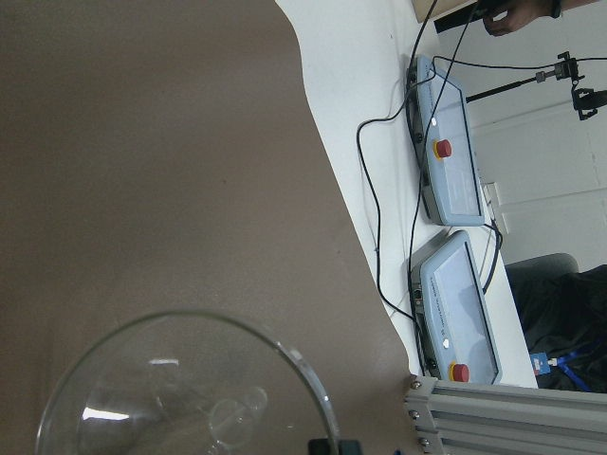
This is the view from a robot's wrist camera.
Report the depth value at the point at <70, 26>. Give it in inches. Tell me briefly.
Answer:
The distance between the lens and the point at <70, 26> is 9.1 in.
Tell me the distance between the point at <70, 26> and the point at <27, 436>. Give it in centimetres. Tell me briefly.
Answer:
Measured point to point, the point at <70, 26> and the point at <27, 436> are 20.1 cm apart.
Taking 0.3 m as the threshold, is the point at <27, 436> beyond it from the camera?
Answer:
No.
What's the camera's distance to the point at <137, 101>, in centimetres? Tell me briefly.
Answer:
In camera coordinates, the point at <137, 101> has a depth of 25.7 cm.
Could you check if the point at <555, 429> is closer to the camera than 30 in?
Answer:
Yes.
